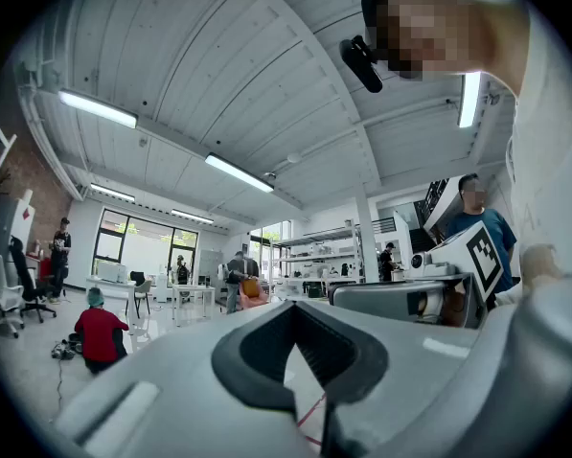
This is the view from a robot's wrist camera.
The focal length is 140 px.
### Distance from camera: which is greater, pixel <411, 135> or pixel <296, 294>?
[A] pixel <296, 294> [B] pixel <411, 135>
[A] pixel <296, 294>

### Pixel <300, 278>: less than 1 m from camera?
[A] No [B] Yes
[A] No

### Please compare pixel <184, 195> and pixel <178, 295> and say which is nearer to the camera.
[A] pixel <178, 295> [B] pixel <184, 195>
[A] pixel <178, 295>

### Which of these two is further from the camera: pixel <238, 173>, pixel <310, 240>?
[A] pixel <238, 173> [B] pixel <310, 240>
[B] pixel <310, 240>

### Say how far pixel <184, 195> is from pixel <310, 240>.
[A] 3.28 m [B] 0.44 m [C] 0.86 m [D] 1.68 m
[A] 3.28 m

